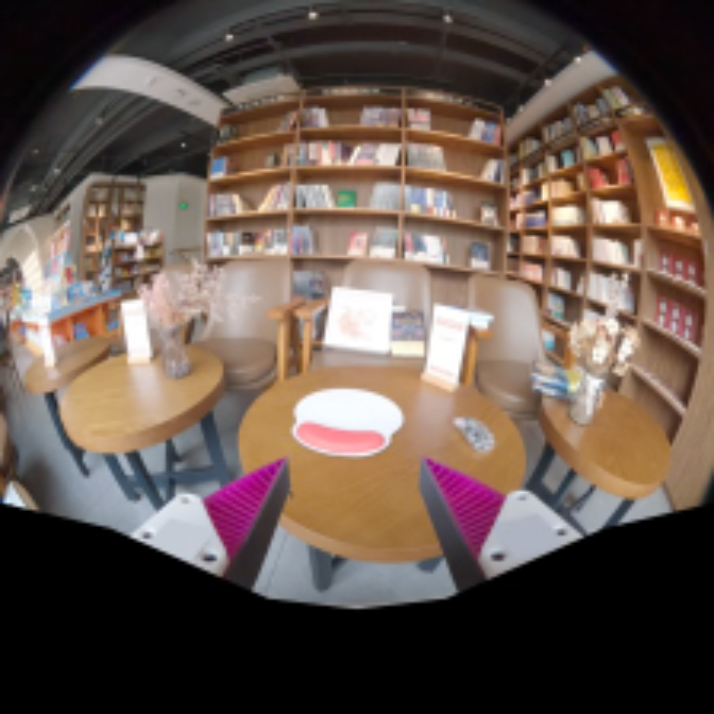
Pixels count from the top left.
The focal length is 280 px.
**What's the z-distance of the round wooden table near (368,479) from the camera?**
16.8 in.

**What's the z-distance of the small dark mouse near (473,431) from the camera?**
21.1 in.

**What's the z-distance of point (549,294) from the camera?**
105.1 in.

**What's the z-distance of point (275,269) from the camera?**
54.9 in.

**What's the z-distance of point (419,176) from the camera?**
75.5 in.

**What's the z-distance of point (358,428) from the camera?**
21.8 in.

